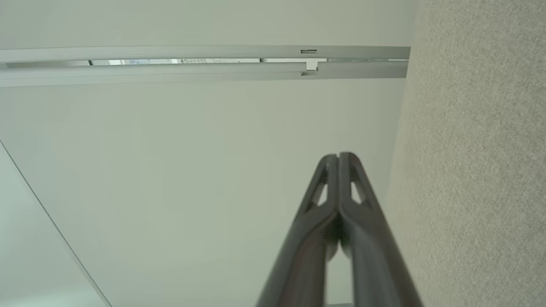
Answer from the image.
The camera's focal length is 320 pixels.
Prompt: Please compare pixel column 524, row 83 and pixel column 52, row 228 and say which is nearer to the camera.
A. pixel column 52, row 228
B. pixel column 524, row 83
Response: B

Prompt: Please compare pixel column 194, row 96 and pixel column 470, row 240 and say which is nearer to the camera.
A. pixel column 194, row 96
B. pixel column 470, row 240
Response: B

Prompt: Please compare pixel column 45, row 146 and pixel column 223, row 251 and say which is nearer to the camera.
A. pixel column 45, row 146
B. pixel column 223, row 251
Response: A

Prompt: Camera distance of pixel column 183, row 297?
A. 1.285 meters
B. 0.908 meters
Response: A

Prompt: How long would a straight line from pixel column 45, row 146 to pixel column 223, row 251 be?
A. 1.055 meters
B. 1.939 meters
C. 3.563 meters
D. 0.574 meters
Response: D

